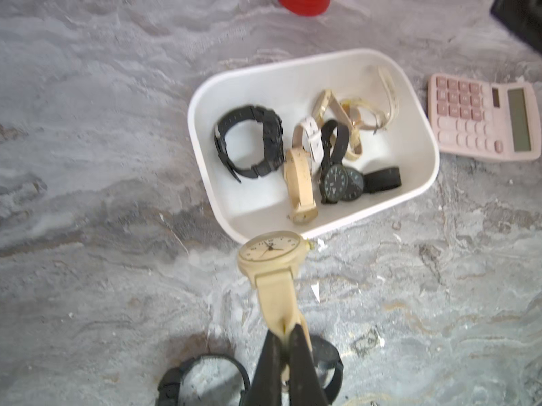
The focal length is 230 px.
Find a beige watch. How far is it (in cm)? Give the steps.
Pixel: (297, 166)
Endpoints: (295, 148), (304, 223)
Size in pixels = sqrt((304 - 295)^2 + (223 - 148)^2) = 76 px
Physical size ≈ 7.4 cm
Distance from the camera = focal length * physical size / size in pixels = 230 * 7.4 / 76 = 22.4 cm
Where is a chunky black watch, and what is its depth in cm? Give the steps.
Pixel: (258, 113)
Endpoints: (241, 107), (260, 176)
Size in pixels = sqrt((260 - 241)^2 + (176 - 107)^2) = 72 px
Physical size ≈ 7.3 cm
Distance from the camera = focal length * physical size / size in pixels = 230 * 7.3 / 72 = 23.3 cm
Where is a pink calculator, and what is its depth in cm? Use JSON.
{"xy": [484, 117], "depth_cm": 32.4}
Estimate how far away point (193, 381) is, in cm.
21.5
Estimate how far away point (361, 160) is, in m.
0.293
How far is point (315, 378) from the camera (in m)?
0.068
